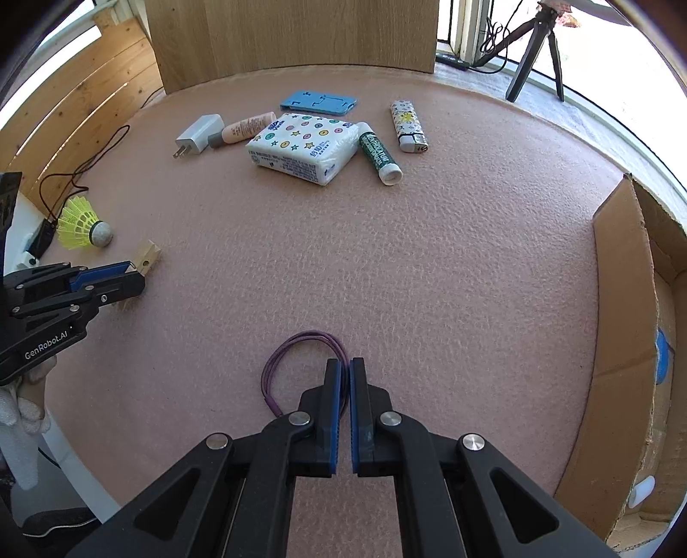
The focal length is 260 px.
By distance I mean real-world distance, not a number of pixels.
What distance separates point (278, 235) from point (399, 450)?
145 mm

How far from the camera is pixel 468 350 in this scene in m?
0.13

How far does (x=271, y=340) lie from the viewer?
0.470 ft

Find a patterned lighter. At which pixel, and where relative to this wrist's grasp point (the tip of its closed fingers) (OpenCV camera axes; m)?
(408, 127), offset (0.053, -0.182, 0.058)

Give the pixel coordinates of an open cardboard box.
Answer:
(618,343)

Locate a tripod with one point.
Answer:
[535,47]

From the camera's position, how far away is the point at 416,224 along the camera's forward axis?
162 millimetres

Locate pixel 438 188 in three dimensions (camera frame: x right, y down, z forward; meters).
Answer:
(0.068, -0.079, 0.172)

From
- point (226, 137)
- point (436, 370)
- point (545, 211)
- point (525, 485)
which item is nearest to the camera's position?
point (525, 485)

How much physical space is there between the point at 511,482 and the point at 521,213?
0.599 feet

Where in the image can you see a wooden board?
[292, 34]

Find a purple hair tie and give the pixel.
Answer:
[296,348]

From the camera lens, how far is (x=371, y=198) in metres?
0.17

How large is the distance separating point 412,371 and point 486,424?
0.173 feet

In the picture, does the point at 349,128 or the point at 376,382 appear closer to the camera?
the point at 376,382

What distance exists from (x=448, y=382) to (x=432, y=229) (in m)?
0.09

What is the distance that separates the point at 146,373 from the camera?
14.1 centimetres

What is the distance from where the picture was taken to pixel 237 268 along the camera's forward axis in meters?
0.16

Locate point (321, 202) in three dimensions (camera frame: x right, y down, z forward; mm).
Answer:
(-16, -66, 174)

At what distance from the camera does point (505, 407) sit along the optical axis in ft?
0.39

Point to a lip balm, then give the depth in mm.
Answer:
(380,155), 168 mm

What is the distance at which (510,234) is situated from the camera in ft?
0.51

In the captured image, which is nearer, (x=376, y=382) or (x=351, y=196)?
(x=376, y=382)
